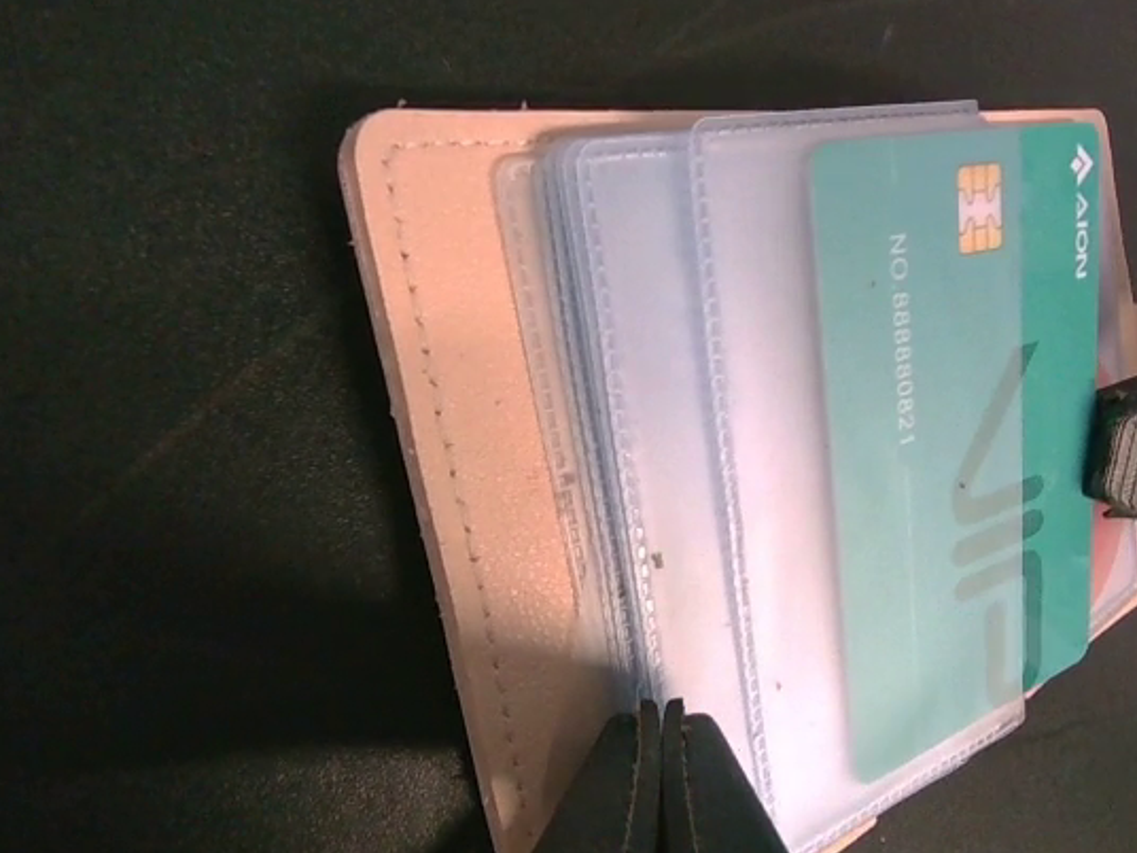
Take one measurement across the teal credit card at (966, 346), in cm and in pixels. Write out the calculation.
Physical size ≈ 8.6 cm
Endpoints: (952, 132), (992, 710)
Apparent size = √((992 − 952)² + (710 − 132)²) = 579 px
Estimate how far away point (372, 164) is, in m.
0.07
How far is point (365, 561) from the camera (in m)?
0.08
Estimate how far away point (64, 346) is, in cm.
6.8
